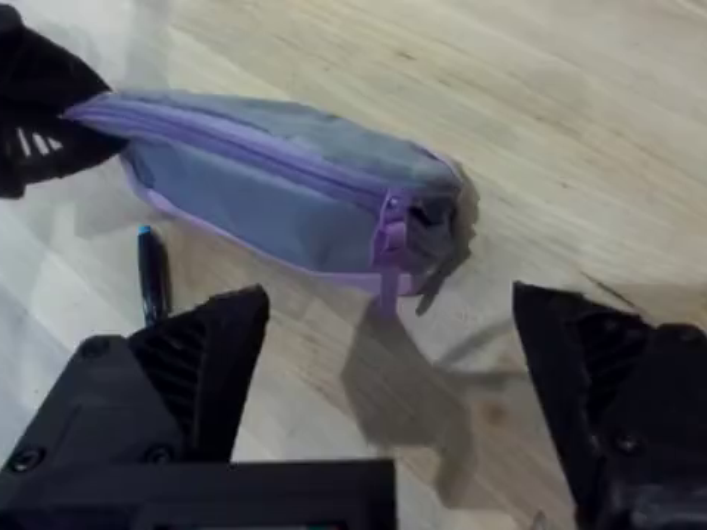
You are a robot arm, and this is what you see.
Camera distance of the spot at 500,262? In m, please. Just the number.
0.282
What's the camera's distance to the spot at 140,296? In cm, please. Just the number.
36.9
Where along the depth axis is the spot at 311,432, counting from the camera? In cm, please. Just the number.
31.3
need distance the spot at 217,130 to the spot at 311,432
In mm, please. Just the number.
176
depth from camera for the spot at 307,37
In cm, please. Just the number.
34.1
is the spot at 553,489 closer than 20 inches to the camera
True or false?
True
